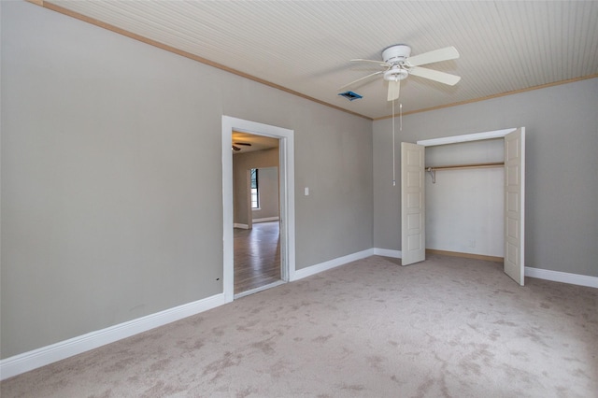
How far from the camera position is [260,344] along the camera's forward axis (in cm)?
248

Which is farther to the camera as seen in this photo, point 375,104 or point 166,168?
point 375,104

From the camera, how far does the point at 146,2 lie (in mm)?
2252

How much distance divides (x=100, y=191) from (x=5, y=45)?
114 centimetres

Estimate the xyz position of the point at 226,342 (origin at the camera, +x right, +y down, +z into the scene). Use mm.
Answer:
(-600, 1189, 2521)

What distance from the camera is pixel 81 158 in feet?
7.92

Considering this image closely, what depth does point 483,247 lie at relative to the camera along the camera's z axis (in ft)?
17.0

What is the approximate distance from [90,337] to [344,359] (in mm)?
2023

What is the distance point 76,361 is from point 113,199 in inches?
49.3

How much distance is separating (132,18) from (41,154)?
1271mm

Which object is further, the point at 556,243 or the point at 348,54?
the point at 556,243

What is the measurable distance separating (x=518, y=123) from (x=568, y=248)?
6.02 feet

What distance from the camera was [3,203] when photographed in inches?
81.7

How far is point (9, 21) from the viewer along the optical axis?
2.10 meters

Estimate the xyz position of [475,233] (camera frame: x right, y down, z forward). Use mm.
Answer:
(3042, 589, 5254)

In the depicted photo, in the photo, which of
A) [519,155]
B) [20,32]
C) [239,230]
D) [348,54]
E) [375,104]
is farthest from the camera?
[239,230]

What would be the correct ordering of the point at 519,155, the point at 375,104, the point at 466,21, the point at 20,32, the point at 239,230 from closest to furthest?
1. the point at 20,32
2. the point at 466,21
3. the point at 519,155
4. the point at 375,104
5. the point at 239,230

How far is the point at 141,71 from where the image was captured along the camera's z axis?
2.76 meters

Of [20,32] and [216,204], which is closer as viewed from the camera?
[20,32]

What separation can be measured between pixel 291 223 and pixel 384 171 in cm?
246

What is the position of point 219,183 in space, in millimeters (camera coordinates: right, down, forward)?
(-881, -170, 3354)

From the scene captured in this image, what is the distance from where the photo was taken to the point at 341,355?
90.7 inches

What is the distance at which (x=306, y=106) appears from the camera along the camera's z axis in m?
4.51
